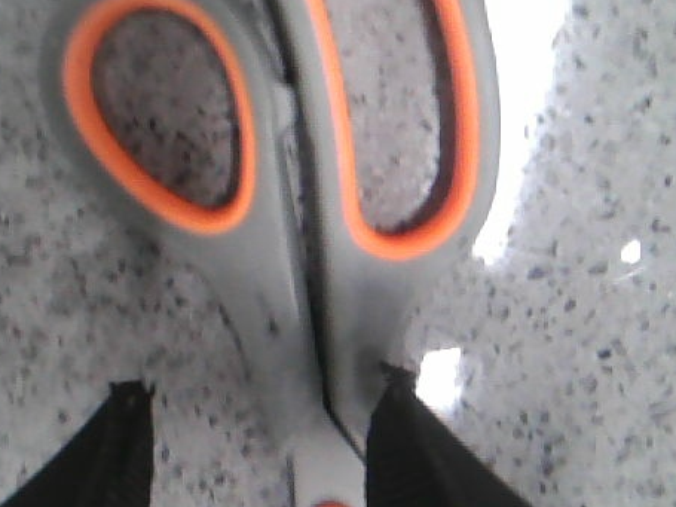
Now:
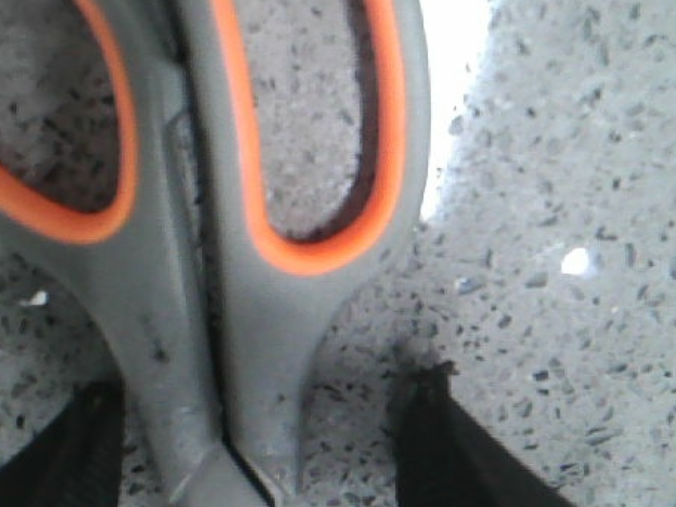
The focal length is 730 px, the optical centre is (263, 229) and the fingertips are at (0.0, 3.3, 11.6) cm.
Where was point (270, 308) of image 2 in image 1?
[363, 290]
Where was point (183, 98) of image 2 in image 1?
[291, 113]
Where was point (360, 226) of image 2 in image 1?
[439, 220]
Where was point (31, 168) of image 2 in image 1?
[166, 173]
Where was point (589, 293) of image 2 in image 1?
[646, 279]
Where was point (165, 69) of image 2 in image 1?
[276, 88]
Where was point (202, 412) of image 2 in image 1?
[306, 380]
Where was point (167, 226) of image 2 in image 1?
[277, 220]
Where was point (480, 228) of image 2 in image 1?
[546, 221]
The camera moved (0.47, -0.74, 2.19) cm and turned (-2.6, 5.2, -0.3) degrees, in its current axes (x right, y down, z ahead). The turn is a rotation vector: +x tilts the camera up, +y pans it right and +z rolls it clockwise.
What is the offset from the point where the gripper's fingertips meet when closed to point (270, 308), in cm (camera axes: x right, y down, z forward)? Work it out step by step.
In image 1: (363, 290)
Lens distortion: small
Corrected for the turn = (363, 290) rotated by (2.6, -5.2, 0.3) degrees = (296, 257)
Disparity in y = 257 - 308 = -51 px
Pixels from centre = 257 - 229 = 28 px
Depth = (focal length * move down - pixels from centre * move ahead) / disparity = (730 * (-0.74) - 28 * 2.19) / (-51) = (-540.2 - 61.32) / (-51) = -601.52 / (-51) = 11.8 cm
Right of the camera = (x - centre x) * depth / focal length = (270 - 263) * 11.8 / 730 = 0.1 cm
Down from the camera = (y - centre y) * depth / focal length = (308 - 229) * 11.8 / 730 = 1.3 cm
Offset = (right, down, depth) - fingertips = (0.1, 1.3, 11.8) - (0.0, 3.3, 11.6) = (0.1, -2.0, 0.2) cm
Between the fingers? no
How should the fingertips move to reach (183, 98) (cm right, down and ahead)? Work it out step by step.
In image 1: (291, 113)
Lens distortion: small
Corrected for the turn = (291, 113) rotated by (2.6, -5.2, 0.3) degrees = (225, 79)
Disparity in x = 225 - 183 = 42 px
Pixels from centre = 225 - 263 = -38 px
Depth = (focal length * move right - pixels from centre * move ahead) / disparity = (730 * 0.47 - (-38) * 2.19) / 42 = (343.1 - (-83.22)) / 42 = 426.32 / 42 = 10.2 cm
Right of the camera = (x - centre x) * depth / focal length = (183 - 263) * 10.2 / 730 = -1.1 cm
Down from the camera = (y - centre y) * depth / focal length = (98 - 229) * 10.2 / 730 = -1.8 cm
Offset = (right, down, depth) - fingertips = (-1.1, -1.8, 10.2) - (0.0, 3.3, 11.6) = (-1.1, -5.1, -1.4) cm
Between the fingers? no
